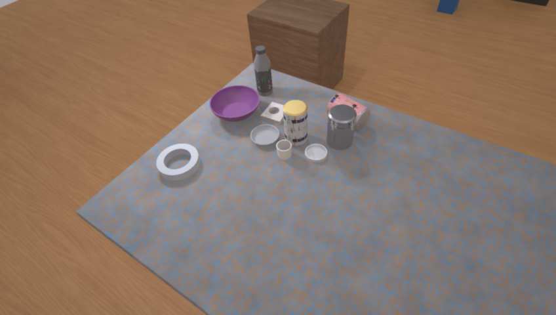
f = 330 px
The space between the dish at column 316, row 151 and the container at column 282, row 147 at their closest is 37 mm.
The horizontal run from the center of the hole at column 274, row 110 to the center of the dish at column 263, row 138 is 112 mm.
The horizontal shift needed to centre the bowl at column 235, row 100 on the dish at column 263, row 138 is 152 mm.
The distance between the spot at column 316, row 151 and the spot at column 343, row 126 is 114 mm.
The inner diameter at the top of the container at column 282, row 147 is 39 mm.
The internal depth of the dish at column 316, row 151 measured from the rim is 8 mm.
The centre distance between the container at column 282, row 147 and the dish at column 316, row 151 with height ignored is 88 mm.
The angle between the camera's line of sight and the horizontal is 48°.
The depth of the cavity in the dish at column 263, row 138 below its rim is 12 mm.
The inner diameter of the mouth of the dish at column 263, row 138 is 79 mm.
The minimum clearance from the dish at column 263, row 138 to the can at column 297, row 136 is 16 mm.
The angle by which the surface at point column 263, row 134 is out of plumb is 90°.
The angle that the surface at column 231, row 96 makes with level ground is 49°.
